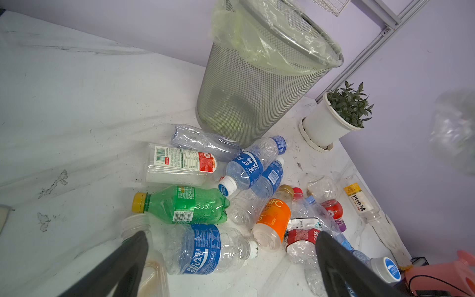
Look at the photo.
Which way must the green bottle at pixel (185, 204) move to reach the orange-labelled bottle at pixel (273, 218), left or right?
Right
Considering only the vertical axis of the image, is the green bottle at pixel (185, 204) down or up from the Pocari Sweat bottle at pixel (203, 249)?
Up
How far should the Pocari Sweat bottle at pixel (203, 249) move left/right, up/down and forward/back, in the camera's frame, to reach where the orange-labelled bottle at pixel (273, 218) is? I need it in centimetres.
Right by 12.6cm; up by 1.1cm; forward by 8.1cm
